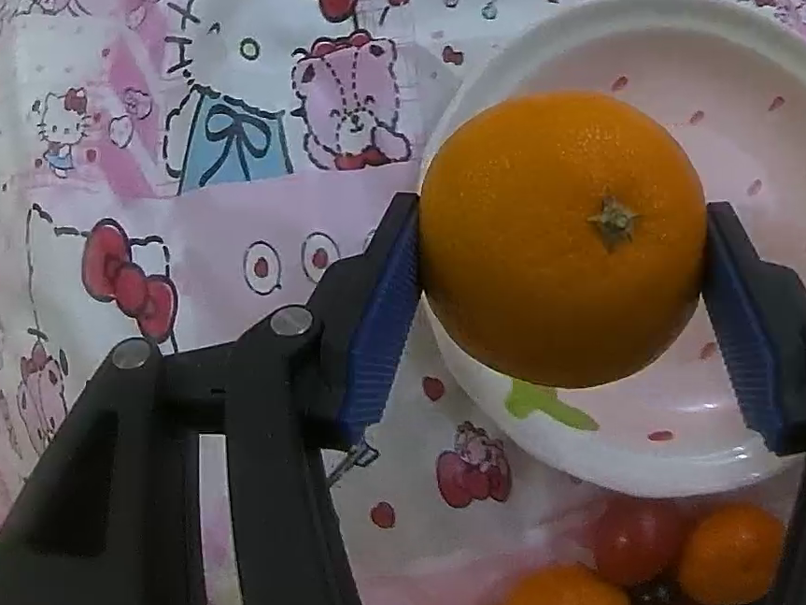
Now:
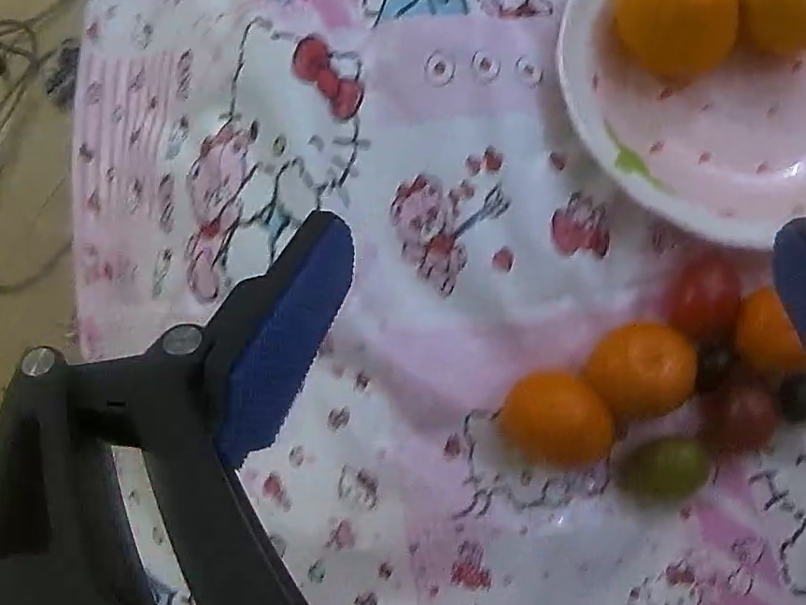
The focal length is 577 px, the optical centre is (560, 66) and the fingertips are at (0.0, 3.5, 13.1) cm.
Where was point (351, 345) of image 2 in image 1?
out of view
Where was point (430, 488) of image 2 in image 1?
out of view
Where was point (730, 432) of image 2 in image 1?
out of view
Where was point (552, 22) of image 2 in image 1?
[409, 175]
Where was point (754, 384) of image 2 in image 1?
out of view
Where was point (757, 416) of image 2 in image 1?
out of view
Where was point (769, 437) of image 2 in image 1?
out of view
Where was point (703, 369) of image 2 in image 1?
out of view
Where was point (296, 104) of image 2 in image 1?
[97, 328]
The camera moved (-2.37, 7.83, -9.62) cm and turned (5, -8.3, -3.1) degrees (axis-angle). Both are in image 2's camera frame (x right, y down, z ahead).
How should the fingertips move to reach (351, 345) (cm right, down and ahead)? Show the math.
Same point in image 1: out of view, so can't triangulate
Depth ~ 19.7 cm
Right of the camera ~ -8.2 cm
Down from the camera ~ 11.0 cm
Offset = (right, down, depth) - fingertips = (-8.2, 11.0, 19.7) - (0.0, 3.5, 13.1) = (-8.2, 7.5, 6.6) cm
Between the fingers? no
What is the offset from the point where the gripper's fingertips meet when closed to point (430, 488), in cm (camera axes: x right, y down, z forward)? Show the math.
Same point in image 1: out of view, so can't triangulate
Depth ~ 17.4 cm
Right of the camera ~ -5.0 cm
Down from the camera ~ 16.3 cm
Offset = (right, down, depth) - fingertips = (-5.0, 16.3, 17.4) - (0.0, 3.5, 13.1) = (-5.0, 12.8, 4.3) cm
Between the fingers? no
